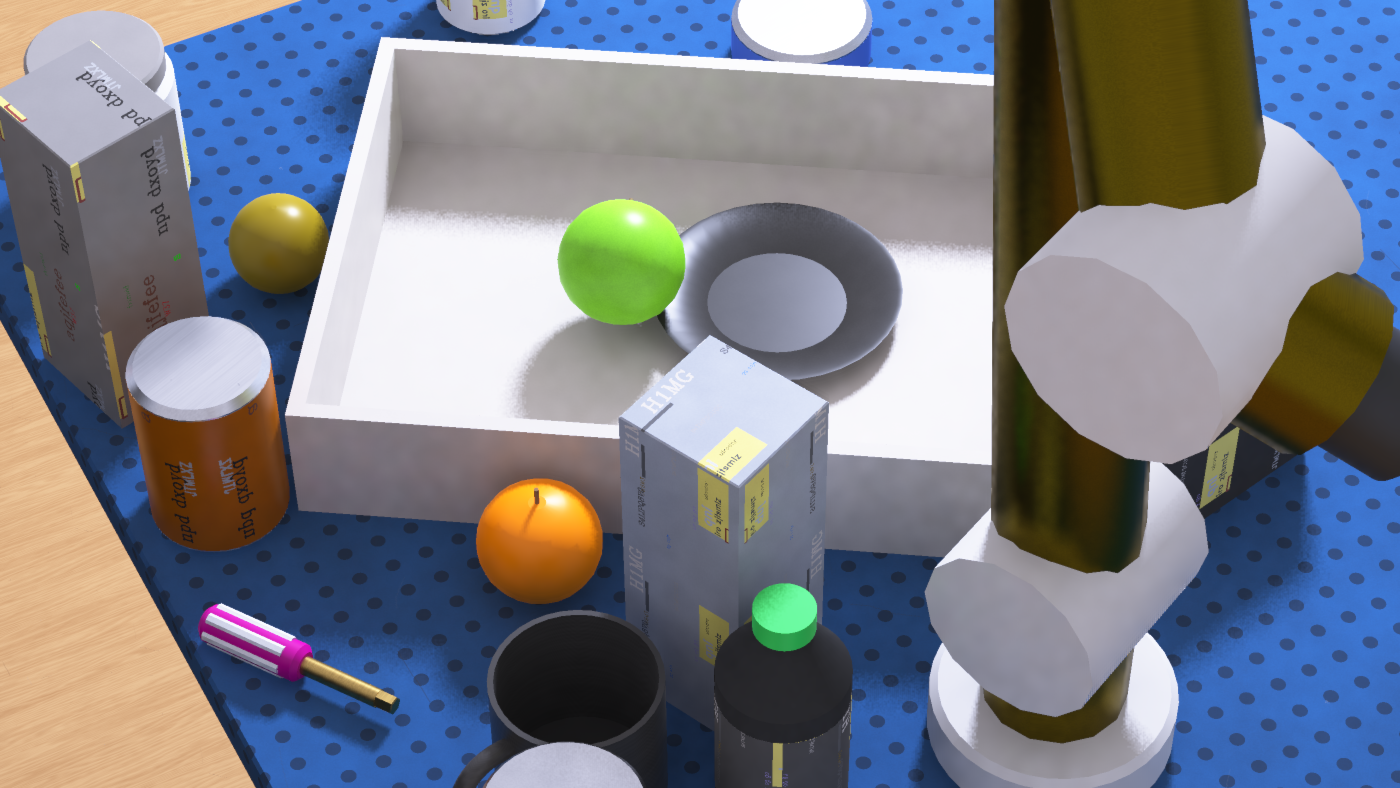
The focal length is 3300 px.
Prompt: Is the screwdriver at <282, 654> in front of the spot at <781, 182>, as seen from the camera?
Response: yes

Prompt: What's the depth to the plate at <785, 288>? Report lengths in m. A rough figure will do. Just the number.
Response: 1.9

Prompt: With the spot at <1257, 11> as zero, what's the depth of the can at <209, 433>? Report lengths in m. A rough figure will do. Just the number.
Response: -0.4

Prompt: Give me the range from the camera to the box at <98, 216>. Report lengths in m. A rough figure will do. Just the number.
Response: 1.7

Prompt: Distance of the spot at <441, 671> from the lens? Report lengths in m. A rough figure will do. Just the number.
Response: 1.7

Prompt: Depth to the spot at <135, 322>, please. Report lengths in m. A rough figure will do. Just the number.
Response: 1.8

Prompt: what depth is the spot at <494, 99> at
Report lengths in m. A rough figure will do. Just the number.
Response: 1.9

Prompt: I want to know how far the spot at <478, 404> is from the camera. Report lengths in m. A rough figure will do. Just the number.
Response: 1.8

